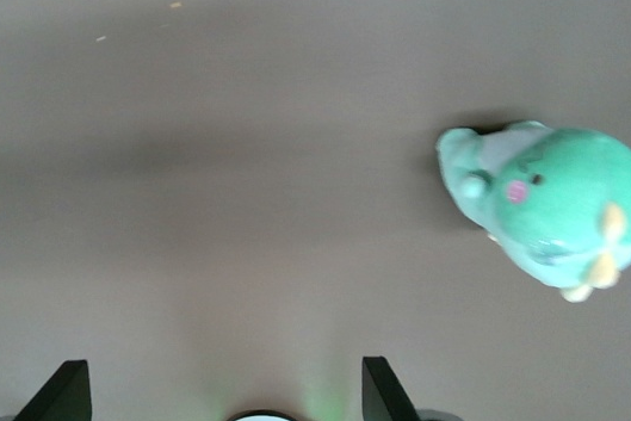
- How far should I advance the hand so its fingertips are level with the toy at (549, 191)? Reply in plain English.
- The forward distance from the fingertips along the tool axis to the toy at (549, 191) is 165 mm.
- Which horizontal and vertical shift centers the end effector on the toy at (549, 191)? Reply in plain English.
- The lateral and vertical move bringing the gripper in line with the toy at (549, 191) is 220 mm to the right and 46 mm up.
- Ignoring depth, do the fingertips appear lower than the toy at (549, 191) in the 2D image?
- Yes.
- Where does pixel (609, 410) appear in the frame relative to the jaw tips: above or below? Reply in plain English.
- In the frame, pixel (609, 410) is below the jaw tips.
